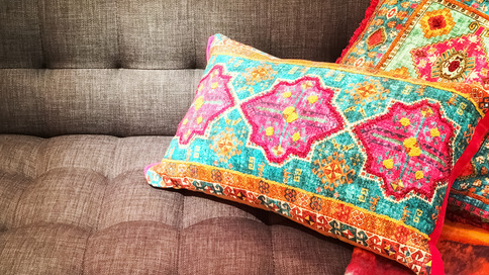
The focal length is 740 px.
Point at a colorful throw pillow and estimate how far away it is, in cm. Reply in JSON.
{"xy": [330, 147], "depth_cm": 118.5}
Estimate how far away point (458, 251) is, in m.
1.215
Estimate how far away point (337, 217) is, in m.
1.181
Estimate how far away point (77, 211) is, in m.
1.342
